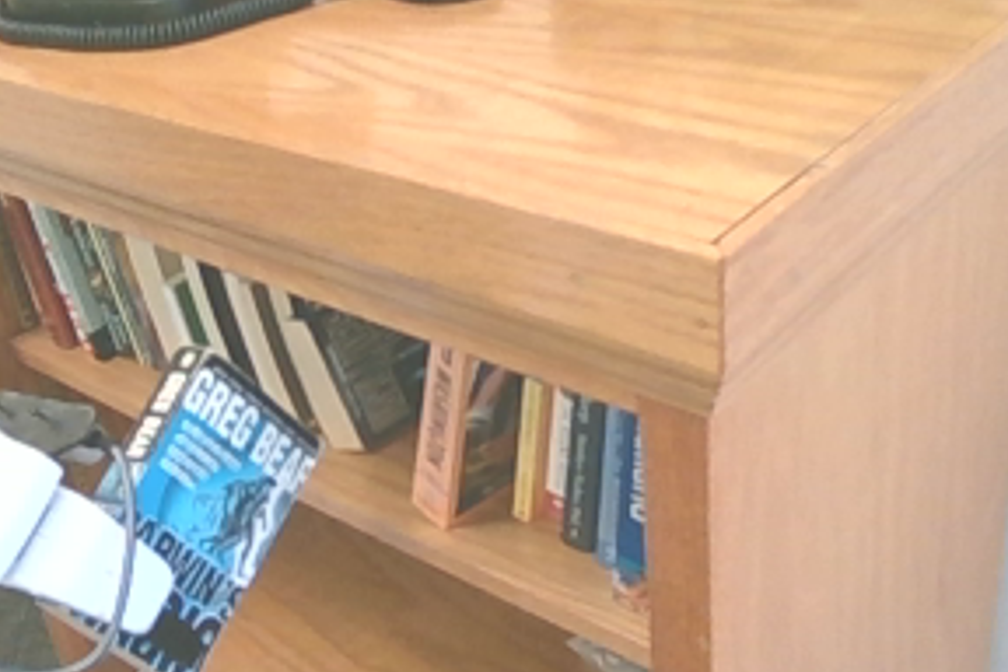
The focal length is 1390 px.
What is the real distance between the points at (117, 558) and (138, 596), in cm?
2.2
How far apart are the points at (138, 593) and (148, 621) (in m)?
0.016
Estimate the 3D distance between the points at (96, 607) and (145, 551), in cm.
3.6
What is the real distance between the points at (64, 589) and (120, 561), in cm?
3.0
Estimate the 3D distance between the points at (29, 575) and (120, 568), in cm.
4.3
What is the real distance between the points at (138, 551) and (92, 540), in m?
0.024
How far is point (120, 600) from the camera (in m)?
0.660
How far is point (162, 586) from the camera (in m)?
0.675
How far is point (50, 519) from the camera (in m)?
0.651
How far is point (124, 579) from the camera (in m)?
0.660
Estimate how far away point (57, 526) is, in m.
0.649
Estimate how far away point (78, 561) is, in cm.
64.7
